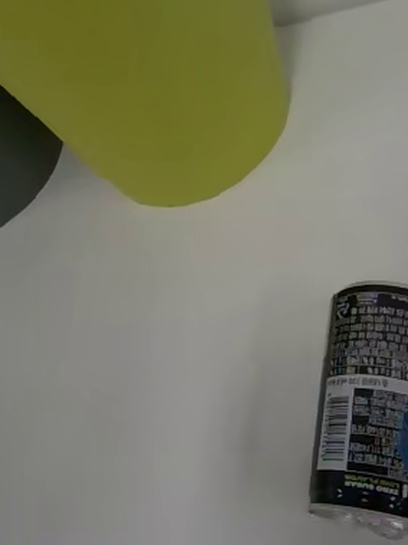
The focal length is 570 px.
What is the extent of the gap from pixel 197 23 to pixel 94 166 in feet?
0.446

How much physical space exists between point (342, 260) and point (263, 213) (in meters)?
0.068

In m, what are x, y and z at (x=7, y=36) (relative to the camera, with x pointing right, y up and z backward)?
(-0.097, 0.116, -0.275)

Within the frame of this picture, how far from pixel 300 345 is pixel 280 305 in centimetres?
3.0

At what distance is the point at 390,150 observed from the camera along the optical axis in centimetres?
36.7

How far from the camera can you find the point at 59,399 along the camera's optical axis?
373 millimetres

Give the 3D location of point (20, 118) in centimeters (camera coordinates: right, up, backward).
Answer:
(-15.0, 12.6, -45.8)

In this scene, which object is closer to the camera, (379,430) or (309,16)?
(379,430)

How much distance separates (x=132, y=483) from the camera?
12.70 inches

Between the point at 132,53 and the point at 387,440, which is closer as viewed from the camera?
the point at 387,440

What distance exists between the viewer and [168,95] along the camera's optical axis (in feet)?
1.060

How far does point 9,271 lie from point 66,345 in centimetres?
10.4

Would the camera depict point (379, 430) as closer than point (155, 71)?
Yes

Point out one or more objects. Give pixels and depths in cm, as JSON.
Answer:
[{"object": "can", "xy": [379, 409], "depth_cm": 23.8}]

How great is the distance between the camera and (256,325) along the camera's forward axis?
34.2 cm

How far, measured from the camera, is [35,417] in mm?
373

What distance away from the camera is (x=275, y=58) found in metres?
0.387

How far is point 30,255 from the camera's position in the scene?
0.456m
